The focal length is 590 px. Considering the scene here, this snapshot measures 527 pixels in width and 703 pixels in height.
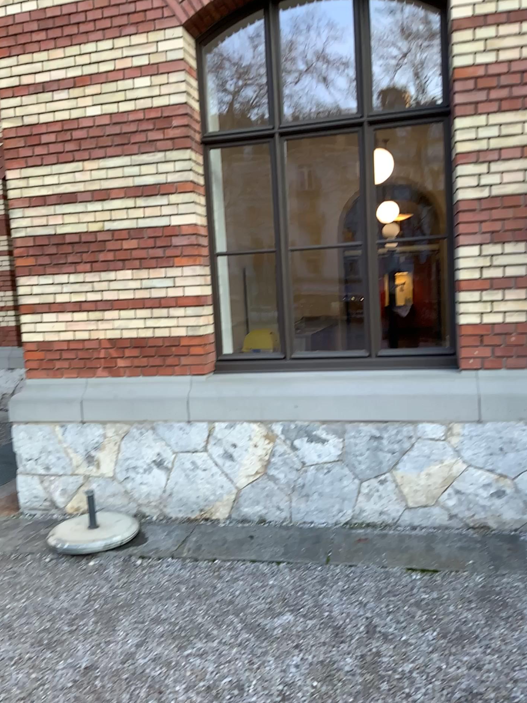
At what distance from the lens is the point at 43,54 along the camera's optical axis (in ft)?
13.8

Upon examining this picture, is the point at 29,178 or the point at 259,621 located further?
the point at 29,178

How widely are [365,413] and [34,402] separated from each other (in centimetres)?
242

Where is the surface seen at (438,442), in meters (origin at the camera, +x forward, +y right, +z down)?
(3.77, 1.11, 0.57)

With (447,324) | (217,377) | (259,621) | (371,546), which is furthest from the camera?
(217,377)

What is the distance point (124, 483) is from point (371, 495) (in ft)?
5.79

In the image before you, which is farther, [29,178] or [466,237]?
[29,178]

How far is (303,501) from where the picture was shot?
4.02 metres

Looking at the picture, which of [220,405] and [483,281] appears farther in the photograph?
[220,405]

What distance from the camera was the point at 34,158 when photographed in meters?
4.28

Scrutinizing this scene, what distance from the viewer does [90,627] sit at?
2952mm

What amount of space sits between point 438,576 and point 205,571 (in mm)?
1305

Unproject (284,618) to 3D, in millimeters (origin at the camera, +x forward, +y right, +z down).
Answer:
(2929, 103, 1310)

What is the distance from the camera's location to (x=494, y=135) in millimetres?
3589

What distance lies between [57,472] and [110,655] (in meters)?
1.95

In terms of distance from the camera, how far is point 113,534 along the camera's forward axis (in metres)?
3.89

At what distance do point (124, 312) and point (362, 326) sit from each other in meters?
1.71

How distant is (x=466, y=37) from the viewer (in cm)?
357

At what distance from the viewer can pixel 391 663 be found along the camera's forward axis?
2533 mm

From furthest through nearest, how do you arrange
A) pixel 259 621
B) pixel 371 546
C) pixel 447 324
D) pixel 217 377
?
pixel 217 377 > pixel 447 324 > pixel 371 546 > pixel 259 621

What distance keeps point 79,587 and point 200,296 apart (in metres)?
2.02

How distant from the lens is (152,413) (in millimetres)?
4193

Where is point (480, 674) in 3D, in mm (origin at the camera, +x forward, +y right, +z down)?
(2422, 879, 1307)
